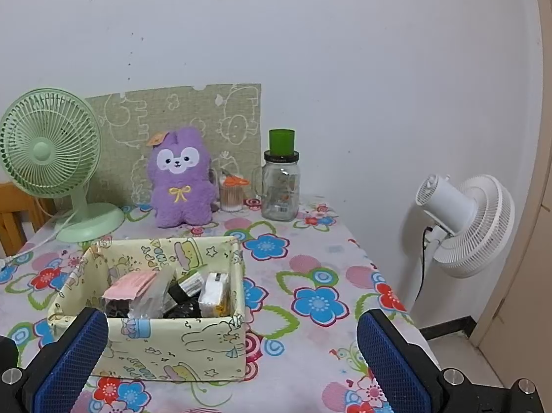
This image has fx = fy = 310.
Q1. To drag a cursor across this photo from the purple plush bunny to the green desk fan at x=49, y=132, which way would you move the mouse, right or left?
A1. Left

Q2. If the image centre were the origin and the x-axis pointed right, would the white floor fan at x=474, y=215's x value be positive or negative?
A2. Positive

Q3. Which of the purple plush bunny or the green desk fan at x=49, y=132 could be slid right, as the camera sees it, without getting any closer to the other?
A3. The purple plush bunny

Q4. Would the white floor fan at x=474, y=215 have to move rightward in the image to sit directly above or below the green cap at x=282, y=139?
A4. No

